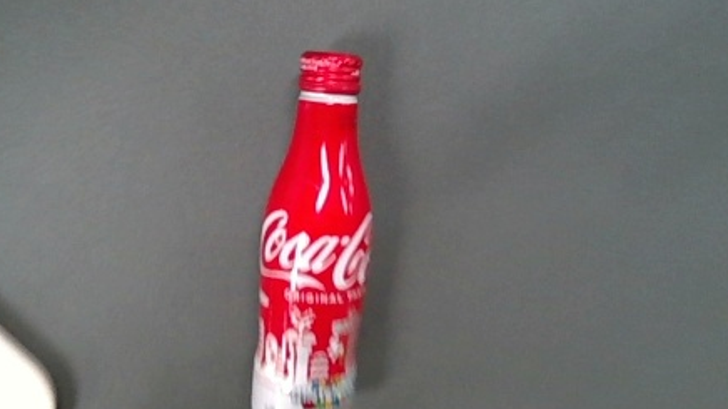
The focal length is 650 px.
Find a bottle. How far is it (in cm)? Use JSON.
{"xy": [319, 216], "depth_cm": 26.8}
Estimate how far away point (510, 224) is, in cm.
32.8
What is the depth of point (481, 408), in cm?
35.2
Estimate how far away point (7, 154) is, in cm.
32.2
